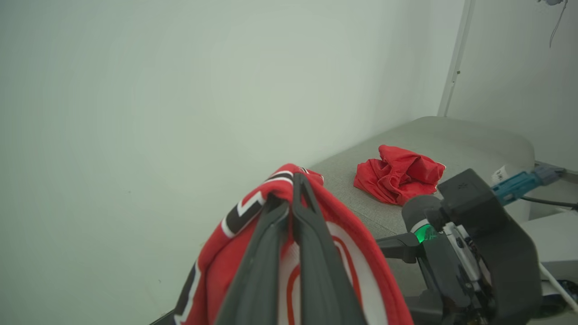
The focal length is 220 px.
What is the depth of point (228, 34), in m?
0.433
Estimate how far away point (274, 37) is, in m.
0.506
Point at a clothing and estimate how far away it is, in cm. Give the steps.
Position in the image: (400, 176)
Opposite edges: (388, 203), (407, 150)
Size in pixels = √((407 − 388)² + (203 − 150)²) = 56 px
True size ≈ 12.6 cm
Depth = focal length × true size / size in pixels = 220 × 12.6 / 56 = 49.5 cm
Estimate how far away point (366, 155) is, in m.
0.739
